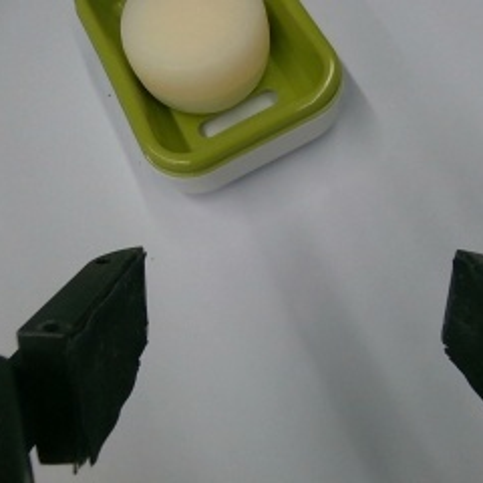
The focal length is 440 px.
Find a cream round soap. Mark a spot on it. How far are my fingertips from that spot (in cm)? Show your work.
Where the fingertips would meet: at (287, 266), depth ≈ 11.2 cm
Cream round soap: at (194, 53), depth ≈ 18.2 cm
Forward = object depth − fingertip depth = 18.2 − 11.2 = 7.0 cm
Right of the fingertips ≈ -3.3 cm
Down from the fingertips ≈ -8.5 cm
Total distance = √(forward² + right² + down²) = √(7.0² + (-3.3)² + (-8.5)²) = 11.5 cm
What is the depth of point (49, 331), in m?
0.066
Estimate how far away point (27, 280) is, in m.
0.216
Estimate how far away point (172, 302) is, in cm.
20.3
